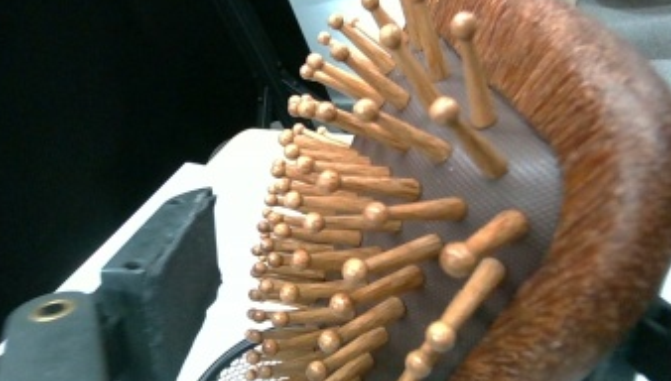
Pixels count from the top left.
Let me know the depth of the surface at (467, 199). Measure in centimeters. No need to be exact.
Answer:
6
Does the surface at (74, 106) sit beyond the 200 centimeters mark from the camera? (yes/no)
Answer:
No.
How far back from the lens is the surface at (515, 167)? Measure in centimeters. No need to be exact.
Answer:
5
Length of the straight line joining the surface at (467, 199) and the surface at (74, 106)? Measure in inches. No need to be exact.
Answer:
54
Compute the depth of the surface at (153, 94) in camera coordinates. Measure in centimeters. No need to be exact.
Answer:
135
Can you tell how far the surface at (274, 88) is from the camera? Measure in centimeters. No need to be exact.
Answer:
143
